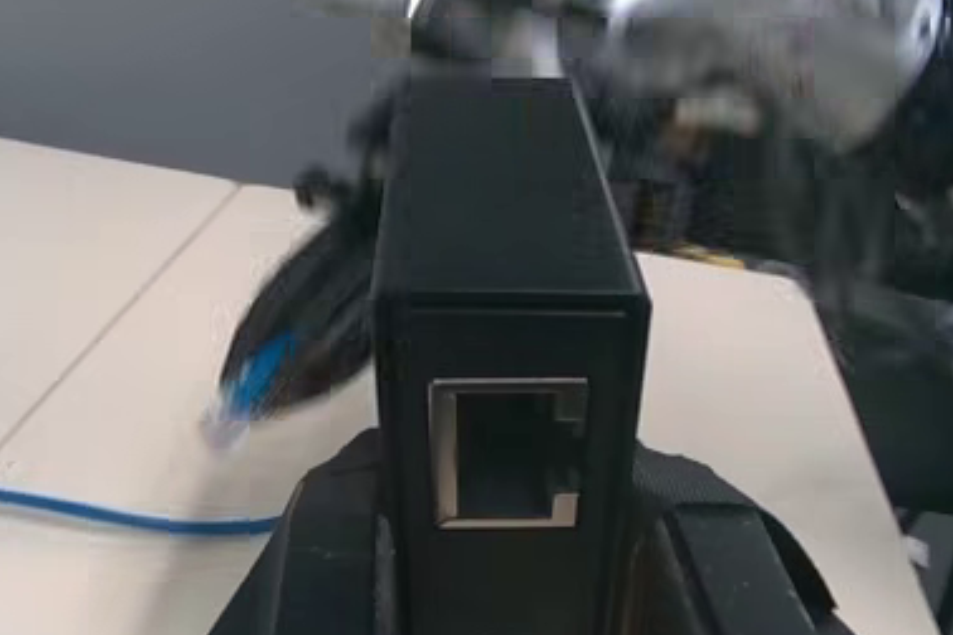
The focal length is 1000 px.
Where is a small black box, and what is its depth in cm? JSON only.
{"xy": [508, 303], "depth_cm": 7.3}
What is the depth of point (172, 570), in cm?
37.8
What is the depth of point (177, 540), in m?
0.39
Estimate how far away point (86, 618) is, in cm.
35.5
